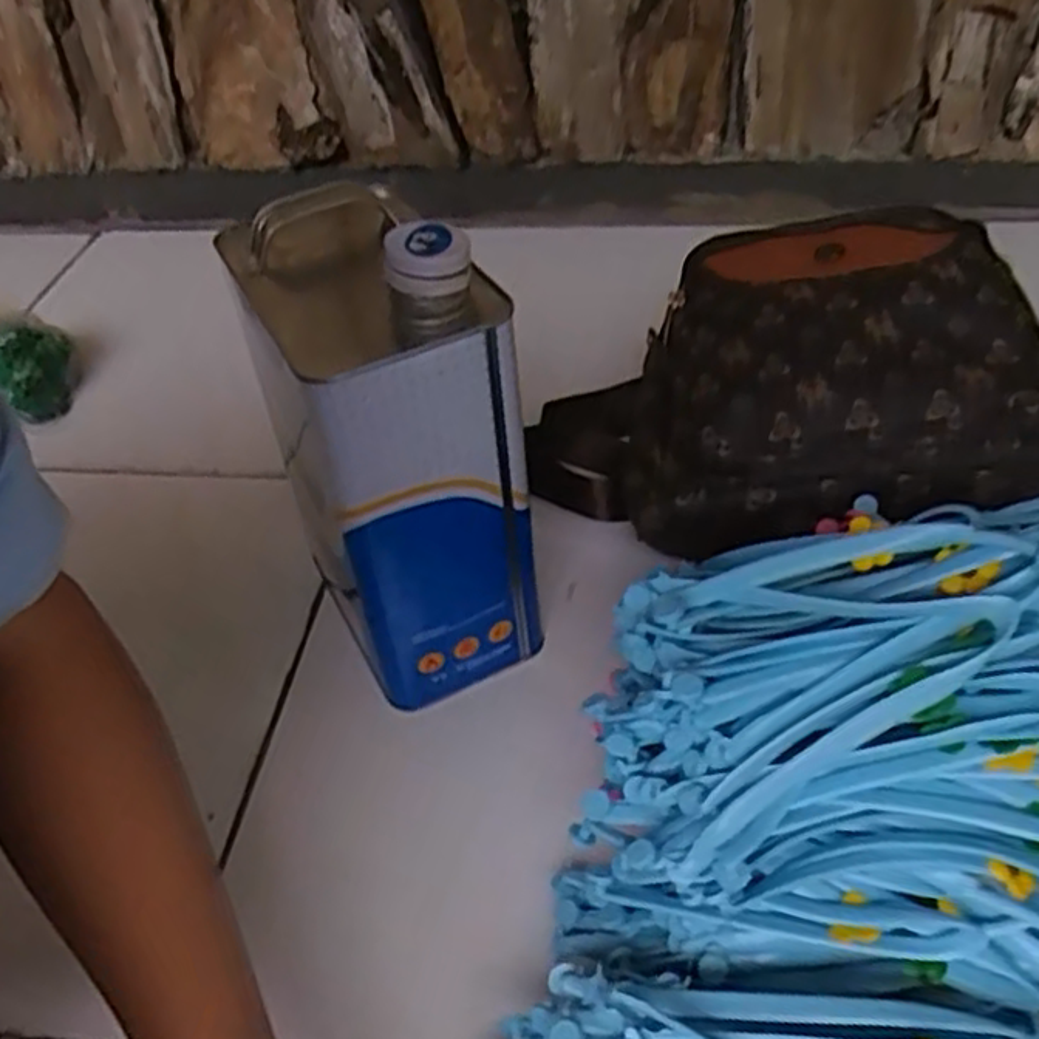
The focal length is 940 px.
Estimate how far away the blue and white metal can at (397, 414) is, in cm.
53.2
